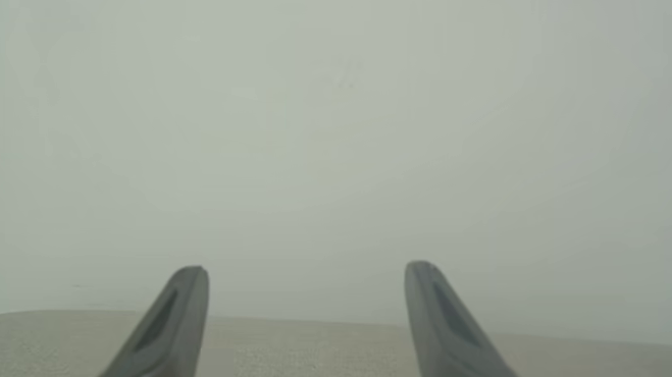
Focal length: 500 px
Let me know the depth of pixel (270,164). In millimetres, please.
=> 702 millimetres
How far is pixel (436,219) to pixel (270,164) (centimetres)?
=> 24.9 centimetres
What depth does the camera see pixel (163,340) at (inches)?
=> 3.1 inches
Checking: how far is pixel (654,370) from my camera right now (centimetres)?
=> 48.9 centimetres
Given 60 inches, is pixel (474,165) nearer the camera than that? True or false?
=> True
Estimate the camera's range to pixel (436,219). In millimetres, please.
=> 721 millimetres
